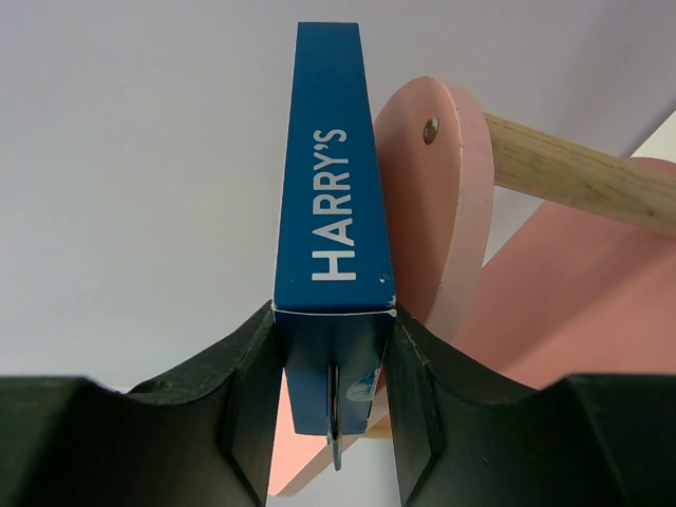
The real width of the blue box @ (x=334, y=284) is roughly 3.4 cm.
